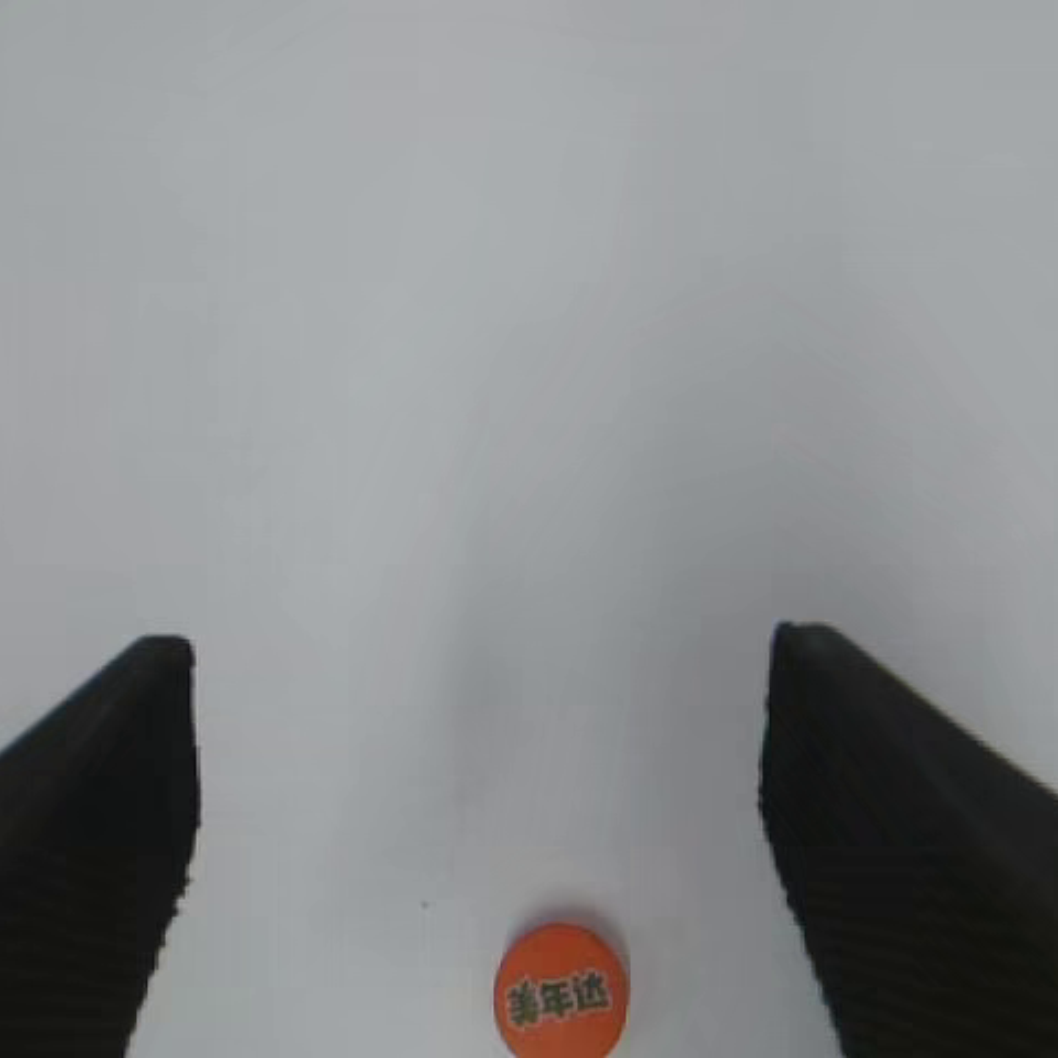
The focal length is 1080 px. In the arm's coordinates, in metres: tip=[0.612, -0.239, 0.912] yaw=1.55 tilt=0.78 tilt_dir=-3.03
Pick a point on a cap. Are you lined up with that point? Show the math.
Cap: pixel (560, 997)
Going straight down, the gripper lands at: (553, 800)
Gap right in the image ≈ 0.001 m
Gap up in the image ≈ -0.040 m
Image right, in the arm's axes = (cos(yaw), sin(yaw)) = (cos(1.55), sin(1.55)) = (0.021, 1.000)
Image up, in the arm's axes = (-sin(yaw), cos(yaw)) = (-1.000, 0.021)
Move = gap right · image right + gap up · image up = 0.001 · (0.021, 1.000) + (-0.040) · (-1.000, 0.021) = (0.040, 0.000) m
Goal = tip + move = (0.612, -0.239) + (0.040, 0.000) = (0.652, -0.239) m
Distance to move = √(0.040² + 0.000²) = 0.040 m
Lined up (within 0.02 m)? 0.040 ≥ 0.02, so no
